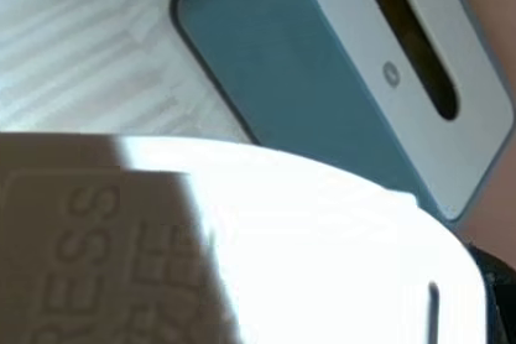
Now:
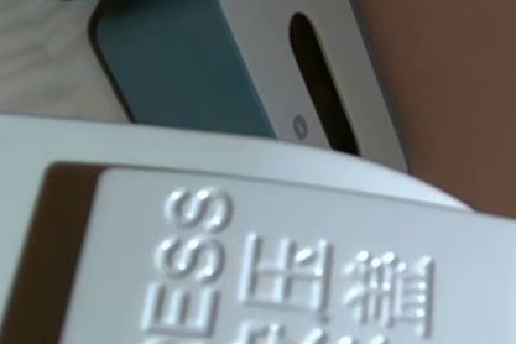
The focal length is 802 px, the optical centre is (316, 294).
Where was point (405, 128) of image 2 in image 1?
[503, 64]
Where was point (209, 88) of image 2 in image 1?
[294, 49]
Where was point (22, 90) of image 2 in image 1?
[114, 79]
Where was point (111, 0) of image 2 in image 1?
out of view
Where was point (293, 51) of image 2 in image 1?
out of view
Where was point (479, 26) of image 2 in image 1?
out of view
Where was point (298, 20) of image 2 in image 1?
out of view
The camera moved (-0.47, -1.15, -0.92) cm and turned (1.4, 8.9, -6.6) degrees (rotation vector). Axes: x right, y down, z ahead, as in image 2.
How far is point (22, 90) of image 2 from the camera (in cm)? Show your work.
Match in image 1: (114, 79)
Lens distortion: small
With the camera's turn undone = (114, 79) rotated by (-1.4, -8.9, 6.6) degrees = (4, 59)
Disparity in y = 59 - 90 = -31 px
Pixels from centre = 59 - 294 = -235 px
Depth = (focal length * move down - pixels from centre * move ahead) / disparity = (802 * (-1.15) - (-235) * (-0.92)) / (-31) = (-922.3 - 216.2) / (-31) = -1138.5 / (-31) = 36.7 cm
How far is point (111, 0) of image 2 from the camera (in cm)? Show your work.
Match in image 1: out of view, so can't triangulate
Depth ~ 38.7 cm
